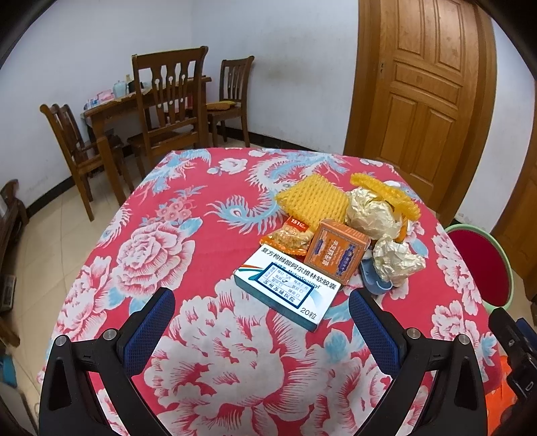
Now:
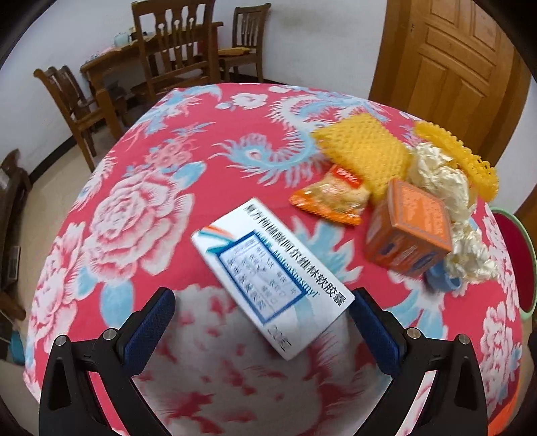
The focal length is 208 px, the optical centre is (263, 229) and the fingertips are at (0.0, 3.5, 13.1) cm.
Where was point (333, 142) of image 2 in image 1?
[288, 202]
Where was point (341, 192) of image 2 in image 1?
[293, 235]
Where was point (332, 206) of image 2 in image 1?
[286, 244]
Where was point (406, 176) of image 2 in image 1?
[345, 214]
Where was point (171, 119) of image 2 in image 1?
[173, 180]
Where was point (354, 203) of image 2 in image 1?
[302, 242]
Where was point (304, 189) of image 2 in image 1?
[268, 235]
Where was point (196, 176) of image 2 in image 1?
[196, 228]
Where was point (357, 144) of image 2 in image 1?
[307, 200]
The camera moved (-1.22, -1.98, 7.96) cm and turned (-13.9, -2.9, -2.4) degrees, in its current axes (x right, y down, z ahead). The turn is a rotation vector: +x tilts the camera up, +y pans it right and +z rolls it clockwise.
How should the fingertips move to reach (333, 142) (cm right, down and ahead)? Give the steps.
Match in image 1: (288, 202)
Lens distortion: too large to triangulate
Depth by eye: about 14.6 cm
Right of the camera: about 5.5 cm
Down from the camera: about -6.8 cm
Offset = (right, down, depth) - fingertips = (5.5, -6.8, 14.6) - (0.0, 3.5, 13.1) = (5.5, -10.3, 1.5) cm
Between the fingers? no
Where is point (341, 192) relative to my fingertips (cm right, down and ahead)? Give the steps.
Match in image 1: (293, 235)
Lens distortion: too large to triangulate
Depth by eye: about 14.2 cm
Right of the camera: about 5.7 cm
Down from the camera: about -2.7 cm
Offset = (right, down, depth) - fingertips = (5.7, -2.7, 14.2) - (0.0, 3.5, 13.1) = (5.7, -6.2, 1.1) cm
Between the fingers? no
